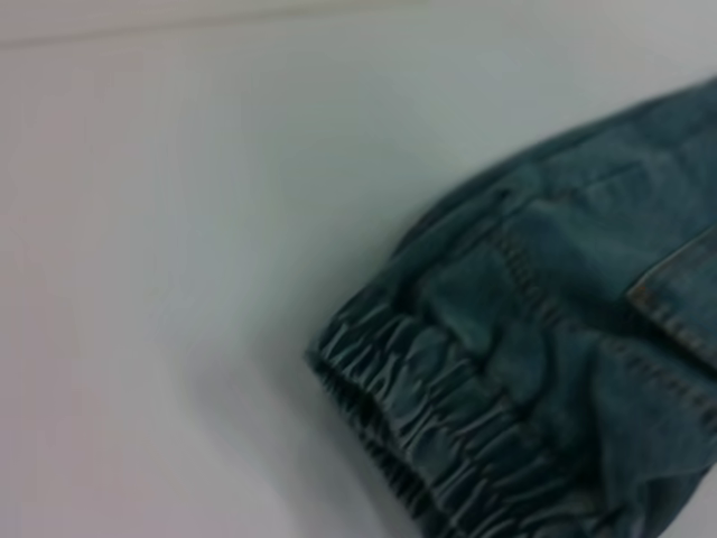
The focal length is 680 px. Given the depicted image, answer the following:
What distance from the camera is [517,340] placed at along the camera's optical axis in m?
0.270

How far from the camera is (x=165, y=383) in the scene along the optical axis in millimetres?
258

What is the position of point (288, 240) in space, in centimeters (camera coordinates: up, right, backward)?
(1.4, -2.8, -30.4)

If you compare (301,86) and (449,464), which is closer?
(449,464)

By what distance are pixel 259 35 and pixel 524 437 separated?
0.249m

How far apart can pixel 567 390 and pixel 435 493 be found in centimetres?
6.5

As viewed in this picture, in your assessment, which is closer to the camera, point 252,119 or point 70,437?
point 70,437

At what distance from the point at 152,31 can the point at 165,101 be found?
4.7 centimetres

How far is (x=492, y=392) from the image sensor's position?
25.6cm

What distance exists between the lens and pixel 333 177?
329 mm

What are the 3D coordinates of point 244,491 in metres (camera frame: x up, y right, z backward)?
(-0.078, -0.038, -0.244)

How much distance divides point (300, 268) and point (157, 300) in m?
0.062

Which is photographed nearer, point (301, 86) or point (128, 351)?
point (128, 351)

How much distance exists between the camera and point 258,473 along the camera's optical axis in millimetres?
248

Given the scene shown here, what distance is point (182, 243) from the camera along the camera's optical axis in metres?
0.291

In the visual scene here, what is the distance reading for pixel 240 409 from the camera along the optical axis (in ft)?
0.850

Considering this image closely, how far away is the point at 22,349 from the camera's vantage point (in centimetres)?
25.2

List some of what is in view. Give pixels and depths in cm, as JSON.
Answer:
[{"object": "waist", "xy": [448, 416], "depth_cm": 24.8}]
